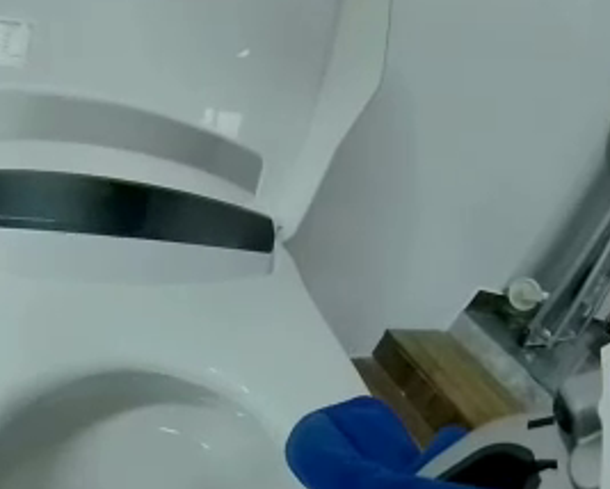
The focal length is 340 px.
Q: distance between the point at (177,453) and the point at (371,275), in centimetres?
approx 60.6cm
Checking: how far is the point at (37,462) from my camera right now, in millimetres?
That's 241mm.
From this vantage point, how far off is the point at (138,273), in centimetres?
26.5cm or so.
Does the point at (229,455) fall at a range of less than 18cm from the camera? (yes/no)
No
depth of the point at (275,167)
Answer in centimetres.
It's roughly 41.1cm from the lens.
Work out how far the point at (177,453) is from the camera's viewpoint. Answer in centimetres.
I'd say 33.4cm.
